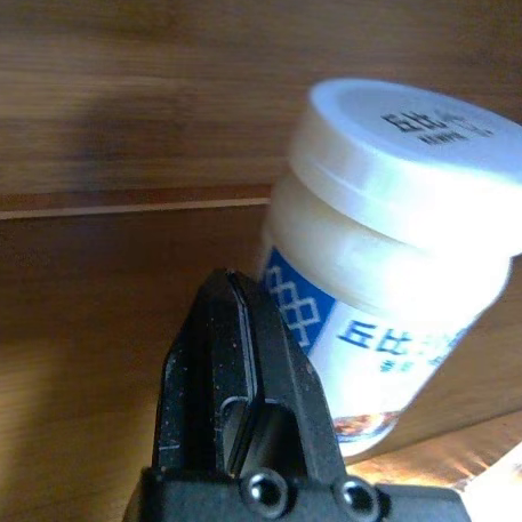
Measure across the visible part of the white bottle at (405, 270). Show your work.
Actual span ≈ 5.1 cm
Edge pixels: (279, 181), (475, 319)
Span in pixels = √((475 − 279)² + (319 − 181)²) = 240 px
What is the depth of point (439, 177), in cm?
7.3
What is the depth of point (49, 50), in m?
0.180
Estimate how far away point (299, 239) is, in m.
0.093
